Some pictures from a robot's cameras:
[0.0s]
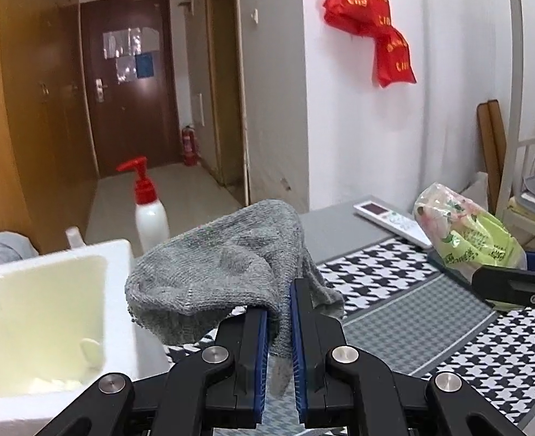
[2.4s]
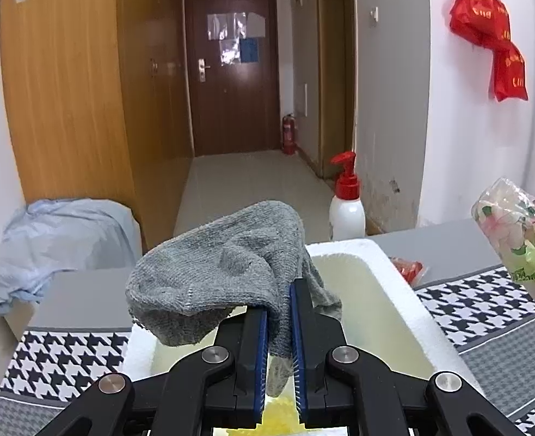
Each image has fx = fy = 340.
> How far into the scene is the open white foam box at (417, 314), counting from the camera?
approx. 18.1 cm
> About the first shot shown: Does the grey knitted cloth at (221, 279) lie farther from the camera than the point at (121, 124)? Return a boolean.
false
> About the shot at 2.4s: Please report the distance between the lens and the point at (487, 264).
approx. 46.9 cm
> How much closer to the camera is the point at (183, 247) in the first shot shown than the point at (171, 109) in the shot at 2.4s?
230.2 cm
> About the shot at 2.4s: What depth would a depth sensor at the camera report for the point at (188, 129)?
approx. 349.9 cm
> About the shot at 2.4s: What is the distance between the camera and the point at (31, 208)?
approx. 124.5 cm
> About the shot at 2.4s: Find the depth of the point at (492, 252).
approx. 49.8 cm
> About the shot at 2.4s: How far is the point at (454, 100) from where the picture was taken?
approx. 124.8 cm
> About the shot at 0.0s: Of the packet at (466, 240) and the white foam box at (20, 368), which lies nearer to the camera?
the packet
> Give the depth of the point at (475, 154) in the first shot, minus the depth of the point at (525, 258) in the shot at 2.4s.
188.3 cm
